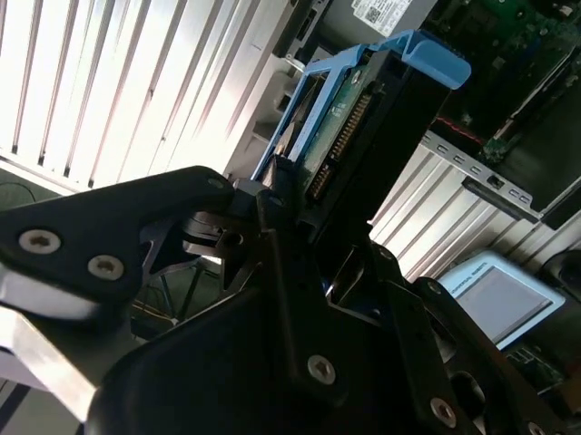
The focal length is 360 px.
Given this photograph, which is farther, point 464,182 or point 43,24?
point 43,24

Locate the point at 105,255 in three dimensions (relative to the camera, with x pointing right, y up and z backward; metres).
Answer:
(-0.036, -0.008, -0.071)

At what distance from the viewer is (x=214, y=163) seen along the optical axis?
56.0 cm

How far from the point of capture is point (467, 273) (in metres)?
0.605

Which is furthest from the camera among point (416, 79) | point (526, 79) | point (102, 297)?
point (526, 79)

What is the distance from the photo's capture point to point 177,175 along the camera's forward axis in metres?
0.104

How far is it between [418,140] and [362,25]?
0.826 feet

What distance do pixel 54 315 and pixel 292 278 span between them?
4.7 cm

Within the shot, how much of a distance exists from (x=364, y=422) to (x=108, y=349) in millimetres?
49

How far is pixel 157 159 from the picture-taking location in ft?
1.832

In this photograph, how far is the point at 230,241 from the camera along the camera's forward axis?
0.112m

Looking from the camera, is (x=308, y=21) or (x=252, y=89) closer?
(x=308, y=21)

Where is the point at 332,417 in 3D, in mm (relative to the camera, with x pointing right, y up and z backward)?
(8, -36, -63)

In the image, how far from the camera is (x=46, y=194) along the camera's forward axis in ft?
5.067

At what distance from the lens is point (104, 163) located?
56.5 centimetres

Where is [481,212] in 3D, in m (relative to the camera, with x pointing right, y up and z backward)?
(0.316, 0.006, -0.587)

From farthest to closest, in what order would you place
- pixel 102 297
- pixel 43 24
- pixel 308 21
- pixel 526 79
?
pixel 43 24
pixel 526 79
pixel 308 21
pixel 102 297

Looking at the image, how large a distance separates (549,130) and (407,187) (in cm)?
19.7

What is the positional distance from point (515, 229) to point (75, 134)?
2.368ft

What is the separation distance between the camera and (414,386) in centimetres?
7.1

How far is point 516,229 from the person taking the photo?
1.969 feet

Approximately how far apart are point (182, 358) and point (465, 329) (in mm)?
82

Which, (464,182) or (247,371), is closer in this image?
(247,371)
